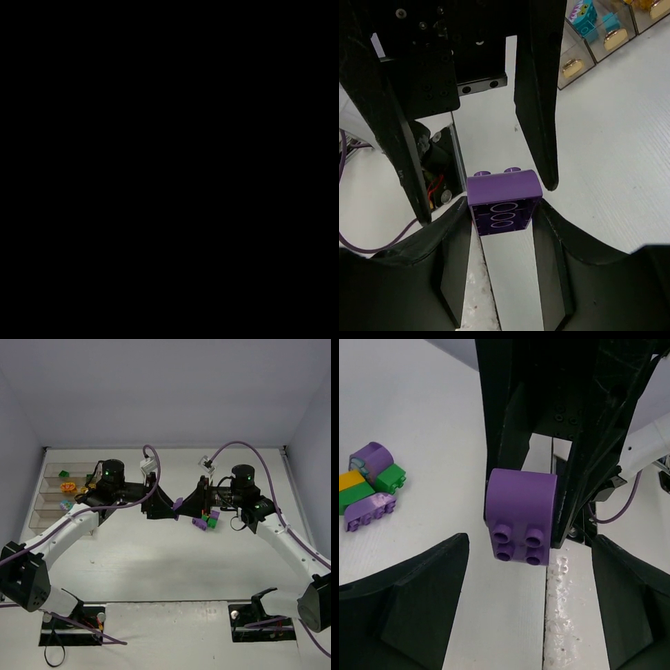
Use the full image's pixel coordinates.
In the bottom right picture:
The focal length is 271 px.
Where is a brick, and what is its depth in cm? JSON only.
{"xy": [522, 515], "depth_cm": 12.7}
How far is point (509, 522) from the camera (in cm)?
13.1
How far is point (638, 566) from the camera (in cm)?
9.6
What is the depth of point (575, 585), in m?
0.498
